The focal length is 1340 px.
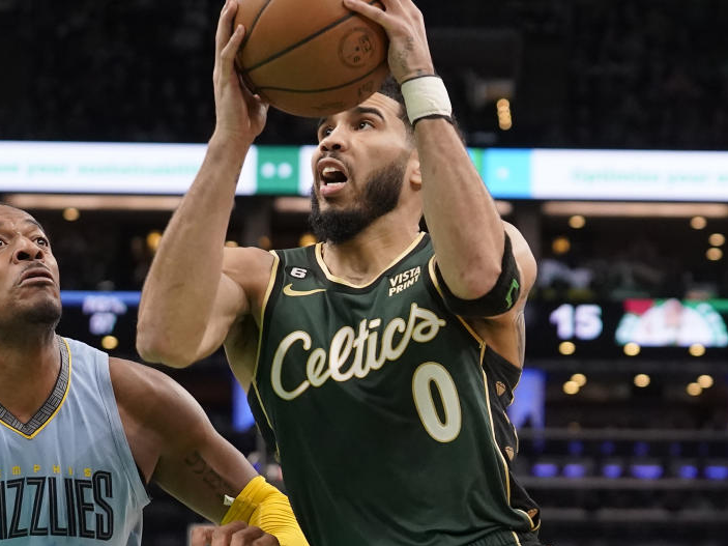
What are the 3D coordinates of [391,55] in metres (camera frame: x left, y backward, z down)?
(-0.07, -3.44, -0.56)

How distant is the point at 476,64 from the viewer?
85.4 feet

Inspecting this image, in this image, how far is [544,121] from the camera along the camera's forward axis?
23934 millimetres

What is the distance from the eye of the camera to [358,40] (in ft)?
11.2

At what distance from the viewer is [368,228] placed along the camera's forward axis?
381cm

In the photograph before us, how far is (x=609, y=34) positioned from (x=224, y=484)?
21318 mm

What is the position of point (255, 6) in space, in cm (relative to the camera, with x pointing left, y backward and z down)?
(28, -342, -68)

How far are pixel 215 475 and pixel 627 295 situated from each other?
16.9 m

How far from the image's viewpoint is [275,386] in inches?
143

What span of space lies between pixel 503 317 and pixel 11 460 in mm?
1609

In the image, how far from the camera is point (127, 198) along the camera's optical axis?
2354 cm

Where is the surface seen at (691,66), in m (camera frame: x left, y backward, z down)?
(-5.88, -24.23, -3.71)

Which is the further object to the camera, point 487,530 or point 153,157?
point 153,157

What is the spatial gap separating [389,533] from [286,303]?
71cm

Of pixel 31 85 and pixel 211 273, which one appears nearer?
pixel 211 273

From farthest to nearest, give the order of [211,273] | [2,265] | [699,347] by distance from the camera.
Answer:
[699,347], [2,265], [211,273]

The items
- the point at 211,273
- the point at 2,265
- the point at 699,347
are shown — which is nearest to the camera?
the point at 211,273

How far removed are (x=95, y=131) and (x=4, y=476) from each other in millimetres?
18399

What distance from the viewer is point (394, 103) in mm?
3894

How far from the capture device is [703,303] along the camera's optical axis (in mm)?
20788

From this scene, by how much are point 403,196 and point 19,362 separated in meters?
1.39

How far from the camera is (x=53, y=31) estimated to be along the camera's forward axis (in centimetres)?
2395

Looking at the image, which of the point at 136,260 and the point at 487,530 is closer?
the point at 487,530
